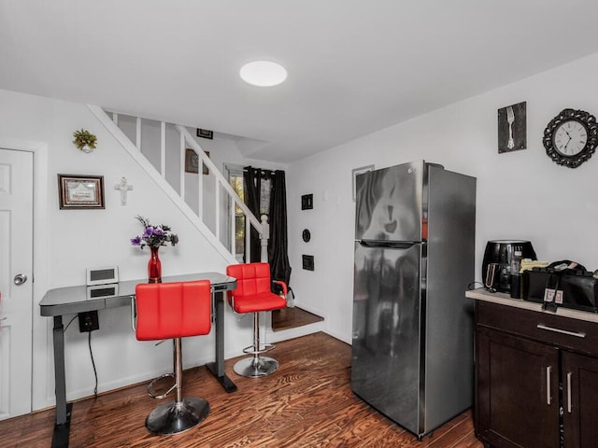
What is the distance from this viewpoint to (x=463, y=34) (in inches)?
63.7

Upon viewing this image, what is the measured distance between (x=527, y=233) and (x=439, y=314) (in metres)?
0.82

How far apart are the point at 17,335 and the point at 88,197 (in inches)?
45.0

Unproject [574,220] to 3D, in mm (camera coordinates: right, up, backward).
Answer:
(1693, 20, -1872)

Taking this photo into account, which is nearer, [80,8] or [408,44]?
[80,8]

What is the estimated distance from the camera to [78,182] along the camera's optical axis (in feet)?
8.18

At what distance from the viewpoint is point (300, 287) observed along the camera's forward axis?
14.9 ft

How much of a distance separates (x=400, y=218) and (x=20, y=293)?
113 inches

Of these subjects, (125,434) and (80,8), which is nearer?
(80,8)

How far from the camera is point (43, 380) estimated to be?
2.34 meters

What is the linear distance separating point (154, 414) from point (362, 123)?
9.93ft

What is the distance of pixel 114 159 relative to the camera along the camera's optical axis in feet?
8.73

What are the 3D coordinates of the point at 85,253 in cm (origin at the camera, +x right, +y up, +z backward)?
(-178, -25, -254)

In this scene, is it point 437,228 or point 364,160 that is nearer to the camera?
point 437,228

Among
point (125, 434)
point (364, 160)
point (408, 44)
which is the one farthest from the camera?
point (364, 160)

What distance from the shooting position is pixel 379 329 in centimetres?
228

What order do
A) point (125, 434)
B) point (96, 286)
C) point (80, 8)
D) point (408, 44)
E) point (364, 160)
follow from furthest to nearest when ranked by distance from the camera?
point (364, 160), point (96, 286), point (125, 434), point (408, 44), point (80, 8)

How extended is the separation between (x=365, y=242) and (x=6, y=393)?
289 cm

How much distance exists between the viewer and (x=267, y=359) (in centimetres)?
312

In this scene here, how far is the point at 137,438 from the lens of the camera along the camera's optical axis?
1997 millimetres

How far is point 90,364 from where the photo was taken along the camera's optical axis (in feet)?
8.25

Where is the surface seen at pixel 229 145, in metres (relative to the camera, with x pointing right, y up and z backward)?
(-0.97, 1.10, -4.24)

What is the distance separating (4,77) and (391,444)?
3545mm
